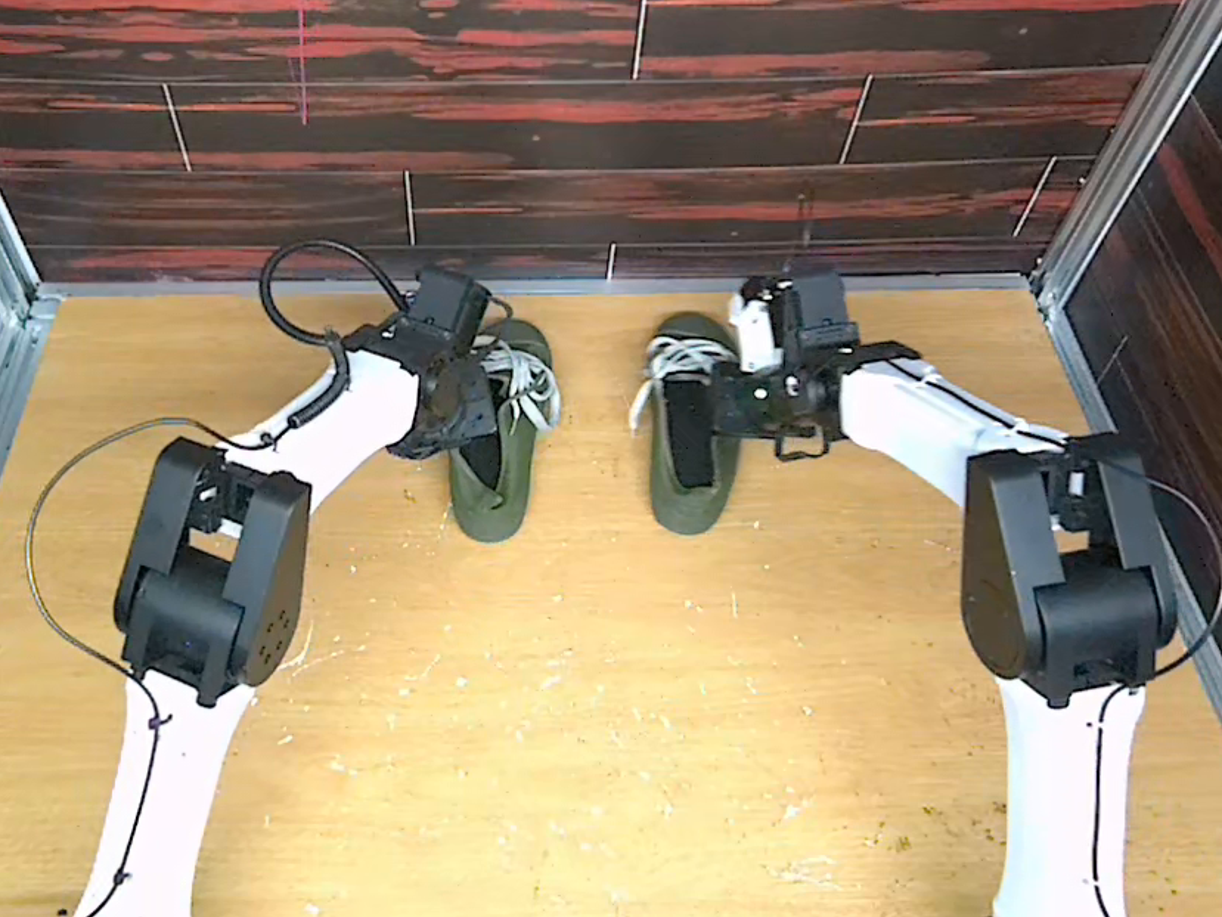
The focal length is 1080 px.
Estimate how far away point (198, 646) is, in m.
0.613
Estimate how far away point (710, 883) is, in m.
0.832
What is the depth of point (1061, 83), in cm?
105.5
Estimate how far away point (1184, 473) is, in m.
1.037
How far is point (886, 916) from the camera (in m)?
0.817
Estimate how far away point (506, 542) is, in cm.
101.3
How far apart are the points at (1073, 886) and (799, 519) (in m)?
0.439
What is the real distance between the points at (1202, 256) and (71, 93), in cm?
107.5
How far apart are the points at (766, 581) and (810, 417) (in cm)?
23.7
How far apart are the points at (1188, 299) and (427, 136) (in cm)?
74.6
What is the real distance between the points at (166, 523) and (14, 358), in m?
0.696
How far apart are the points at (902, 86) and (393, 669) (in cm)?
73.2
